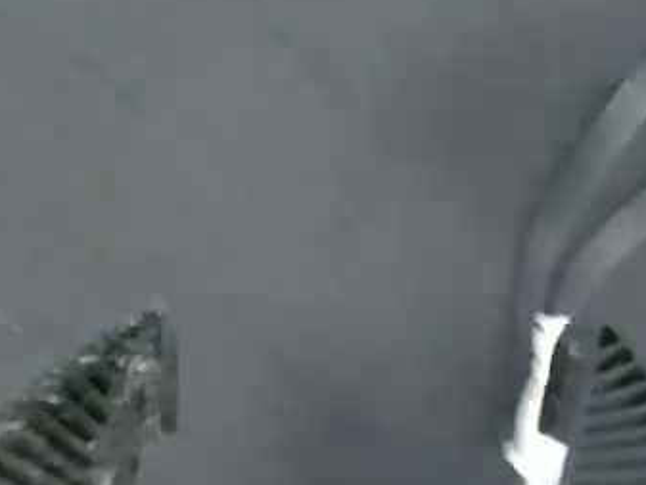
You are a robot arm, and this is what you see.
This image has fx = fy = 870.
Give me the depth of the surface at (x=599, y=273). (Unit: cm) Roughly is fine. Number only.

21

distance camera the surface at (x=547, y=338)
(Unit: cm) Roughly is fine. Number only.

21

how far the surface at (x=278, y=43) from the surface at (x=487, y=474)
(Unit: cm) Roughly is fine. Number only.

12

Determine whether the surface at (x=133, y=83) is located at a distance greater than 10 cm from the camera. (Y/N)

Y

